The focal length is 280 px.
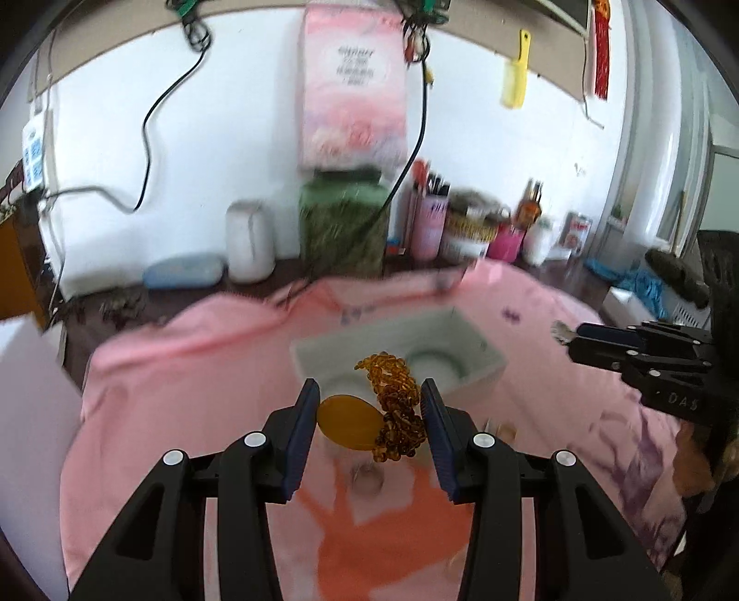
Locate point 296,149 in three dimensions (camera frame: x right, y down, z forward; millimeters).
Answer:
(-112, -252, 370)

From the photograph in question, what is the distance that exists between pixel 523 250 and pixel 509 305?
0.239 meters

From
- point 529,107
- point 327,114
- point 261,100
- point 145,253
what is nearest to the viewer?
point 327,114

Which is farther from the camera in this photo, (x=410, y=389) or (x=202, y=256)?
(x=202, y=256)

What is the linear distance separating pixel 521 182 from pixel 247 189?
0.569m

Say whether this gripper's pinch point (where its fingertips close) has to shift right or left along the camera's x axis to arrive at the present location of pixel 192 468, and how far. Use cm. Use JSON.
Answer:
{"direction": "left", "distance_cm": 5.3}

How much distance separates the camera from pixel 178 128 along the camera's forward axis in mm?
279

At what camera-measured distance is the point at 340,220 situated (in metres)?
0.331

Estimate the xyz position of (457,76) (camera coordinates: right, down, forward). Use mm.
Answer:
(155, -424, 355)

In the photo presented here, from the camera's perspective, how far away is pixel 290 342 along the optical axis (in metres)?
0.308

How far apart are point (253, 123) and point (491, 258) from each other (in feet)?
1.640

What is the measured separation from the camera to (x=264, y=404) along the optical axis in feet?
0.793

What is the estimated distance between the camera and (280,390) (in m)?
0.256

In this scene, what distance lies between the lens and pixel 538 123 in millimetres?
445

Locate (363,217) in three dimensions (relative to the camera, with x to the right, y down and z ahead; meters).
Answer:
(-0.008, -0.120, 0.336)

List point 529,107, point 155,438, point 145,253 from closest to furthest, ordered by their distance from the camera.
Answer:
1. point 155,438
2. point 145,253
3. point 529,107

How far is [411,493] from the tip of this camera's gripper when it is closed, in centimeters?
12.3

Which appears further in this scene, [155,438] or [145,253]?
[145,253]

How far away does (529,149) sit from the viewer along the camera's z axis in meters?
0.483

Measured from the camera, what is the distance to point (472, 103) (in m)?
0.394

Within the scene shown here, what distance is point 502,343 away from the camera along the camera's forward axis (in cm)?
33.5

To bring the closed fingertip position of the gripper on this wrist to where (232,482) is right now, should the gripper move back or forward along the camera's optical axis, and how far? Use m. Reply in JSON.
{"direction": "back", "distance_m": 0.074}

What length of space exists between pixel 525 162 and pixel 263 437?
685mm

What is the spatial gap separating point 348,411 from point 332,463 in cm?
12.0

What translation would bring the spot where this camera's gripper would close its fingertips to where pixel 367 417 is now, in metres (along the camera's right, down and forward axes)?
(-0.001, 0.009, -0.015)

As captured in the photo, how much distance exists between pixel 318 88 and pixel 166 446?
0.398 m

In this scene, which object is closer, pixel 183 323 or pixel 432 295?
pixel 183 323
